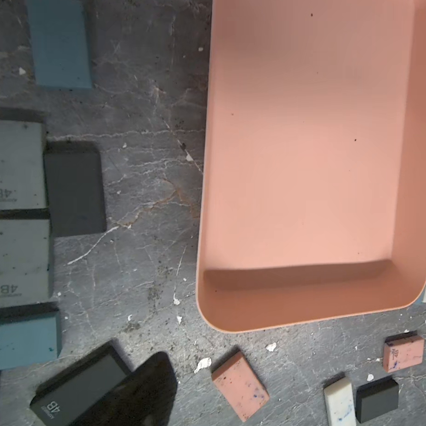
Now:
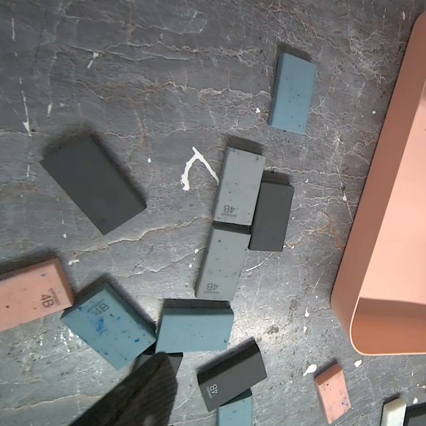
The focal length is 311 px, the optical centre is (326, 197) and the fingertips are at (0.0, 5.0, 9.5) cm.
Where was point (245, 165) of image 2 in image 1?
[9, 137]
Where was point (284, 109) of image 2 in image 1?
[48, 62]
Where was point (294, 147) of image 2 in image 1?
[92, 108]
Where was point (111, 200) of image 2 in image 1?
out of view
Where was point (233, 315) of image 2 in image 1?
[60, 318]
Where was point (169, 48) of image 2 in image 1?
out of view
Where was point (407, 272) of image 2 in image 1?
[309, 230]
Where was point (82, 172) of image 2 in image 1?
out of view
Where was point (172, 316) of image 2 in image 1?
out of view
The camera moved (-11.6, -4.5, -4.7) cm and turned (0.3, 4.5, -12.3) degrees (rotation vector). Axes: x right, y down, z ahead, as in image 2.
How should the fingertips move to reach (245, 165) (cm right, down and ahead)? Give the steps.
In image 1: (9, 137)
Lens distortion: small
With the camera's turn undone = (9, 137) rotated by (-0.3, -4.5, 12.3) degrees = (-22, 59)
Parallax in x = -22 - 245 = -267 px
Pixels from centre = -22 - 326 = -348 px
Depth = (focal length × move right - pixels from centre × move ahead) / parallax = (311 × (-11.6) - (-348) × (-4.7)) / (-267) = (-3607.6 - 1635.6) / (-267) = -5243.2 / (-267) = 19.6 cm
Right of the camera = (x - centre x) × depth / focal length = (245 - 326) × 19.6 / 311 = -5.1 cm
Down from the camera = (y - centre y) × depth / focal length = (165 - 197) × 19.6 / 311 = -2.0 cm
From the fingertips = (right, down, depth) - fingertips = (-5.1, -2.0, 19.6) - (0.0, 5.0, 9.5) = (-5.1, -7.0, 10.1) cm
Would closing now pinch that exact spot? no
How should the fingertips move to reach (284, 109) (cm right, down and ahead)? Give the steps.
In image 1: (48, 62)
Lens distortion: small
With the camera's turn undone = (48, 62) rotated by (-0.3, -4.5, 12.3) degrees = (41, -9)
Parallax in x = 41 - 284 = -243 px
Pixels from centre = 41 - 326 = -285 px
Depth = (focal length × move right - pixels from centre × move ahead) / parallax = (311 × (-11.6) - (-285) × (-4.7)) / (-243) = (-3607.6 - 1339.5) / (-243) = -4947.1 / (-243) = 20.4 cm
Right of the camera ≈ -2.7 cm
Down from the camera ≈ -5.4 cm
From the fingertips = (right, down, depth) - fingertips = (-2.7, -5.4, 20.4) - (0.0, 5.0, 9.5) = (-2.7, -10.4, 10.9) cm
Would closing now pinch that exact spot? no
